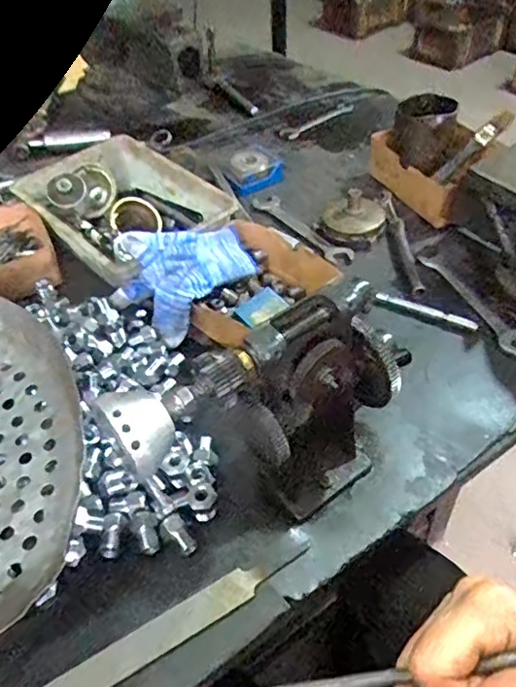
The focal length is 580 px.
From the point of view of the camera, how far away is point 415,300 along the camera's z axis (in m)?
0.627

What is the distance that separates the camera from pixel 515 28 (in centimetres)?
234.3

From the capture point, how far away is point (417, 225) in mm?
738

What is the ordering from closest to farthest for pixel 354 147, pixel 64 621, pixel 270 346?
pixel 270 346 → pixel 64 621 → pixel 354 147

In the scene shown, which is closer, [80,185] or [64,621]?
[64,621]

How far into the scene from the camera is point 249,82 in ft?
3.416

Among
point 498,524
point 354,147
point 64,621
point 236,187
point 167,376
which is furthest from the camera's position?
point 498,524

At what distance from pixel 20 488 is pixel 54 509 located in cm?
3.7

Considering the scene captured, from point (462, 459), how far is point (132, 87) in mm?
783

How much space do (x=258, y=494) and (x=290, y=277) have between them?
0.277 metres

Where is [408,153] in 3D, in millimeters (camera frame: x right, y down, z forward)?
(188, -238, 733)

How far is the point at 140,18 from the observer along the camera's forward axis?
860 mm

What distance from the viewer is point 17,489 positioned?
0.430 meters

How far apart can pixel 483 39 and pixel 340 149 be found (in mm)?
2100

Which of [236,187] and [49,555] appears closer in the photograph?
[49,555]

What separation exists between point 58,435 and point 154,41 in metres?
0.683

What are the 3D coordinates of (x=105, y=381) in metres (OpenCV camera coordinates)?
(-0.141, 0.035, 0.532)

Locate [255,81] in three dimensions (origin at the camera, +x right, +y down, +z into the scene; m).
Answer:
(-0.005, -0.468, 1.046)

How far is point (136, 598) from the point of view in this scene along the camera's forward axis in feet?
1.389

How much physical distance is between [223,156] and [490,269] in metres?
0.408

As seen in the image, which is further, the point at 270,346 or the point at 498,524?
the point at 498,524

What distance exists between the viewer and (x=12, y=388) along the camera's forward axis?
0.491 metres

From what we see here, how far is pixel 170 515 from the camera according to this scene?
44.2cm
